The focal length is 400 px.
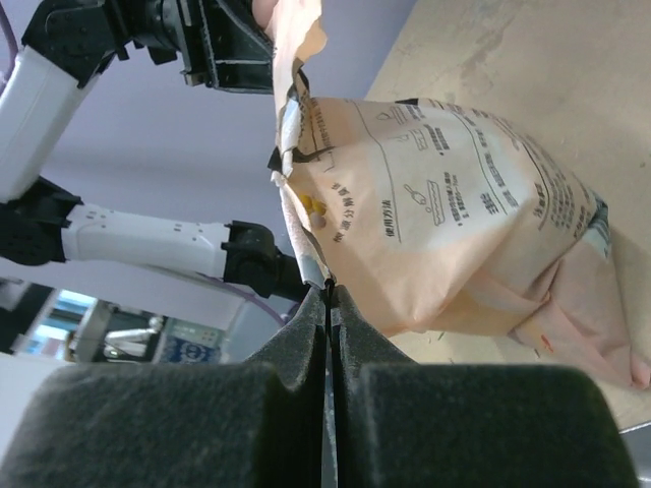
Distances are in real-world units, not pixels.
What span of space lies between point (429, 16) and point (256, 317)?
2.150 ft

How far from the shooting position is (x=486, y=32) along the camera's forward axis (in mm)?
424

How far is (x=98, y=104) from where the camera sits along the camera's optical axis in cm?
68.4

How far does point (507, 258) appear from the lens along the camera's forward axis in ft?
0.658

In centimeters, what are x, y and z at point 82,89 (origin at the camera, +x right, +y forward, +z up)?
(-24.3, 38.5, 15.6)

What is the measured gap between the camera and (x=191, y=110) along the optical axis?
0.713m

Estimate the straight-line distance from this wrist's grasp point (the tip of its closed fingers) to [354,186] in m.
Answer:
0.062

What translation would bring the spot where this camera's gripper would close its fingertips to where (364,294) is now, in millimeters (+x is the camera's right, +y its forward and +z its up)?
(15, 23, -4)

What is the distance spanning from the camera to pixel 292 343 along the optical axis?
0.294 feet

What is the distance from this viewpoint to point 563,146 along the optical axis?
28.6 cm

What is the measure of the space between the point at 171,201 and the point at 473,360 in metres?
0.695

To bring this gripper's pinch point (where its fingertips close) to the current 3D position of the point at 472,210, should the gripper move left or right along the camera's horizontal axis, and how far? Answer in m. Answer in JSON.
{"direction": "right", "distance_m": 0.069}

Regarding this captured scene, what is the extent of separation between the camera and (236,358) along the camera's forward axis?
92.1 cm

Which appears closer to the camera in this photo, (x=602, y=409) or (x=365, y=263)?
(x=602, y=409)

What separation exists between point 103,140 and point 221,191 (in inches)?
8.95

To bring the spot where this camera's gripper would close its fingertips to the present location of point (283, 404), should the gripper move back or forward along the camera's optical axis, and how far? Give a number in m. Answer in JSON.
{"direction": "back", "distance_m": 0.108}

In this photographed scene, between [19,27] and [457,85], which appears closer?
[457,85]

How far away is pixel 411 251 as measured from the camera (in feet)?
0.597

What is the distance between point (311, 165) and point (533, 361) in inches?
7.47

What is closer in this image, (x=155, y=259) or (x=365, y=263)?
(x=365, y=263)

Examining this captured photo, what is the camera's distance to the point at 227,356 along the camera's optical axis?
98.1cm

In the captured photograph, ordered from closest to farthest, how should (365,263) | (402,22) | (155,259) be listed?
(365,263), (155,259), (402,22)

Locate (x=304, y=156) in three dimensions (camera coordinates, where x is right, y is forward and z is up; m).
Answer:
(-0.013, 0.194, 0.045)

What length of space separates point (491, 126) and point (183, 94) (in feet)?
2.015

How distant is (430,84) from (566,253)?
1.172 ft

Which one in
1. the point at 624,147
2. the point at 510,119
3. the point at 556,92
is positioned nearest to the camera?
the point at 624,147

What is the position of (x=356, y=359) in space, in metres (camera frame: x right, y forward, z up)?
(0.005, 0.080, -0.022)
